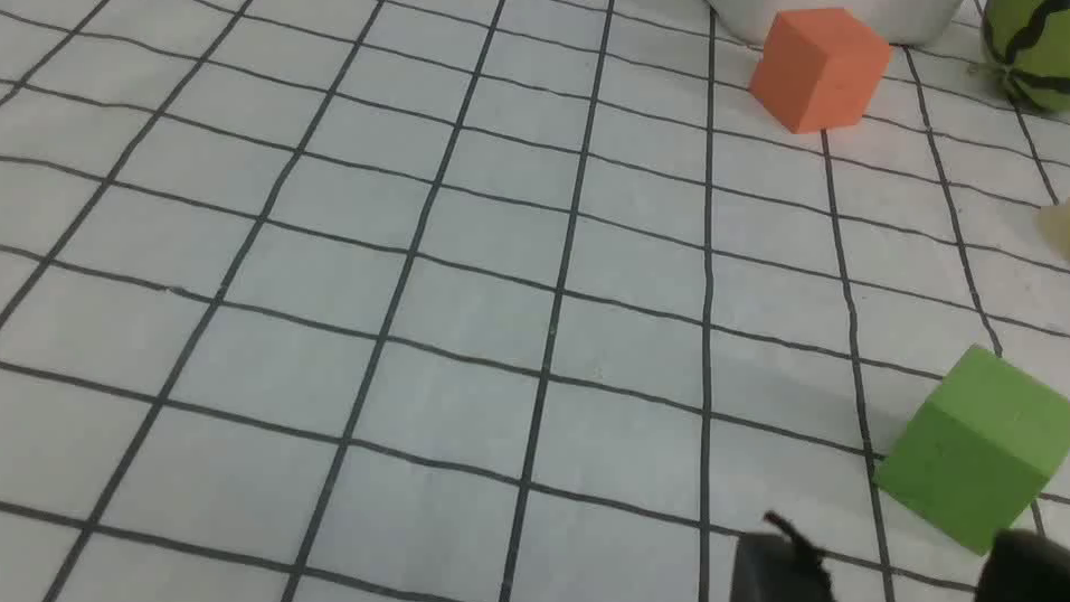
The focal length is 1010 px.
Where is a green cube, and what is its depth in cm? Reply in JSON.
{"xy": [983, 447], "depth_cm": 25.6}
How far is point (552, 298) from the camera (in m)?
0.32
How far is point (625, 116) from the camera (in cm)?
40.5
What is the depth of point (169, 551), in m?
0.23
